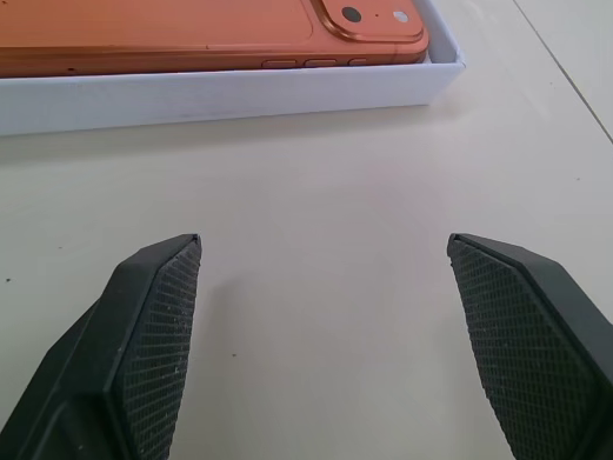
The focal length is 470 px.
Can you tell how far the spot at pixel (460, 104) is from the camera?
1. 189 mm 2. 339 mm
1.
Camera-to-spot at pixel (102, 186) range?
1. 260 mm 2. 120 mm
2.
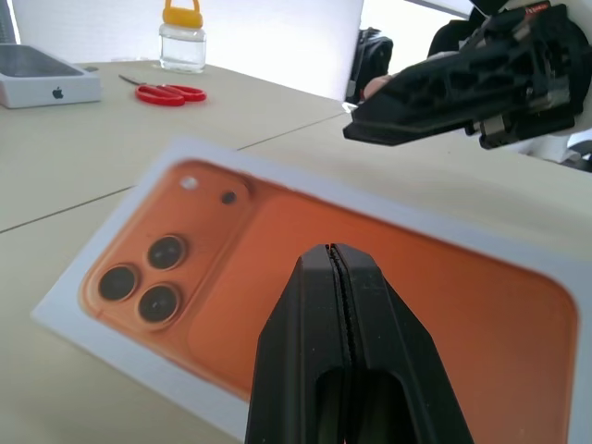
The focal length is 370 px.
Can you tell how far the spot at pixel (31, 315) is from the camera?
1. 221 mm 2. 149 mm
2.
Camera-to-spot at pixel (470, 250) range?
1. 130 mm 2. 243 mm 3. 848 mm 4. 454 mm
1.
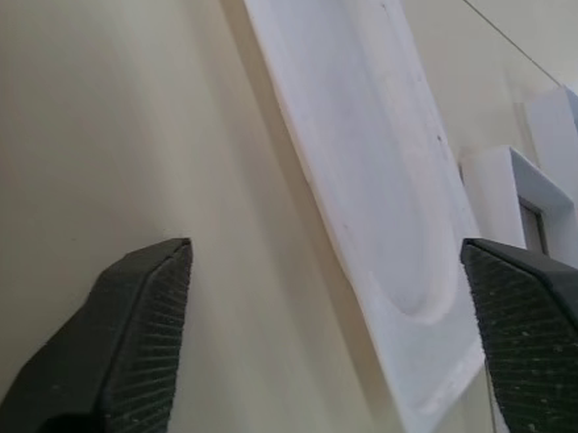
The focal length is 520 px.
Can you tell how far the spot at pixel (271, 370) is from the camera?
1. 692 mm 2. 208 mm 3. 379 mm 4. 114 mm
4.
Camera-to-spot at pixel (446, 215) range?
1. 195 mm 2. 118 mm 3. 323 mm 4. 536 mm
1.
